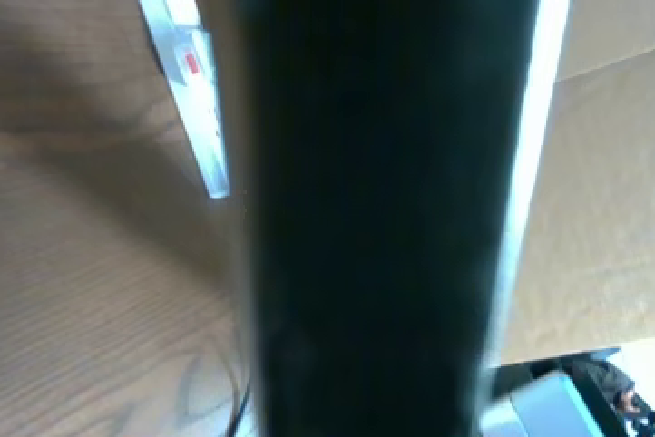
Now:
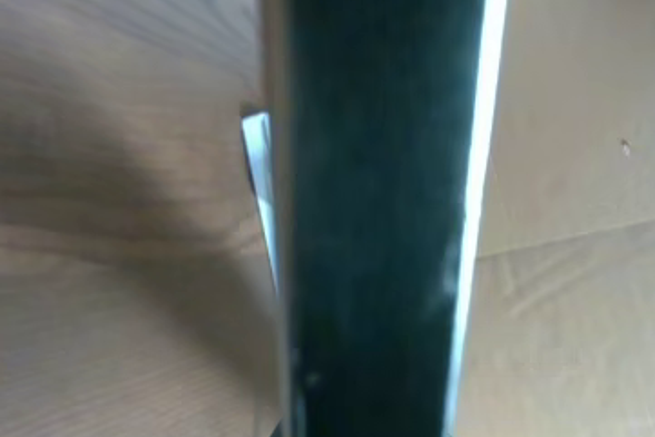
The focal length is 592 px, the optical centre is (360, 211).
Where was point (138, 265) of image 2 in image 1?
[34, 161]
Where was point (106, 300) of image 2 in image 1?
out of view
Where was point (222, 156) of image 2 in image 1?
[119, 36]
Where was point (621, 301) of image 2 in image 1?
[562, 158]
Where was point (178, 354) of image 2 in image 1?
[98, 252]
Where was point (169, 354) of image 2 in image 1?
[87, 253]
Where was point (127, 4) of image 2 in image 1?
out of view
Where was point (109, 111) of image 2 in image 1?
out of view
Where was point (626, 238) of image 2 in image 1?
[565, 93]
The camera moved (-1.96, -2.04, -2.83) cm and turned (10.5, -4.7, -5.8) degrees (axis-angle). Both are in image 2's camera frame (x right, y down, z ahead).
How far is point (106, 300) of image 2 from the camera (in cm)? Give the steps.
In image 1: out of view, so can't triangulate
Estimated depth ≈ 40.1 cm
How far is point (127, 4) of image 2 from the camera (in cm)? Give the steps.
In image 1: out of view, so can't triangulate
Estimated depth ≈ 49.2 cm
